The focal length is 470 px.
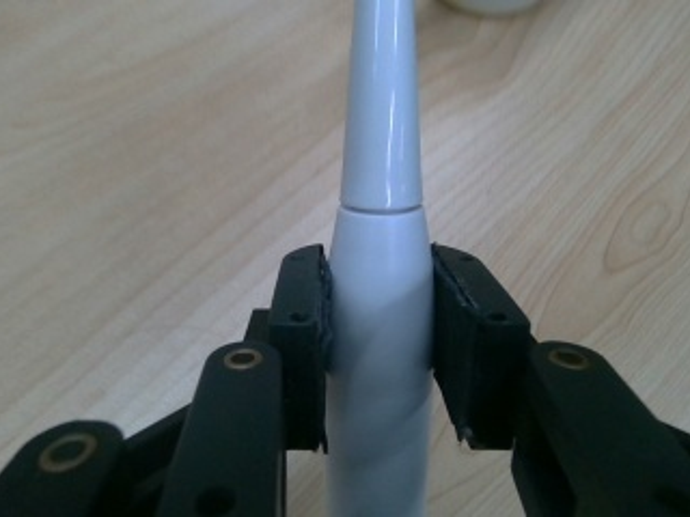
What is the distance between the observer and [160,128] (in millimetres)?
207

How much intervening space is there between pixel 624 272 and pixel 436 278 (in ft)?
0.476

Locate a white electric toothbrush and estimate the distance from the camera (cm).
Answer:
[380, 324], 9.3 cm

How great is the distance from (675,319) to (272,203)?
0.575 ft

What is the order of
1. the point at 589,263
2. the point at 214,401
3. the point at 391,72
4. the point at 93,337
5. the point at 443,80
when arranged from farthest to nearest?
1. the point at 443,80
2. the point at 589,263
3. the point at 93,337
4. the point at 391,72
5. the point at 214,401

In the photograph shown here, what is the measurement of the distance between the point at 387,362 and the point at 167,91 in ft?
0.587

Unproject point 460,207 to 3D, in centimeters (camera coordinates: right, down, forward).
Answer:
(5.0, -2.2, 20.6)

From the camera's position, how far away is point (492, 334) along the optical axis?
0.248 feet

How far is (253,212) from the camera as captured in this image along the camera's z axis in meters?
0.199

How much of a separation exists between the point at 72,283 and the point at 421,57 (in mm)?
188

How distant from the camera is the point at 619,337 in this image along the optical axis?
0.636 ft

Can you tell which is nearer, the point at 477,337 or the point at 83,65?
the point at 477,337

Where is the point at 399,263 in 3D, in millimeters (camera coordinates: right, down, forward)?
(11, 1, 91)

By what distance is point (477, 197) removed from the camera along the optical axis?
0.208 m

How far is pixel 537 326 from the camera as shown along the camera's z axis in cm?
19.3

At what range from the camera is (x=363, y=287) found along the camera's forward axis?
9.2 cm

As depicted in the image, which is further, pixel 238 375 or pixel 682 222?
pixel 682 222

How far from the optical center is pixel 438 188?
208 mm
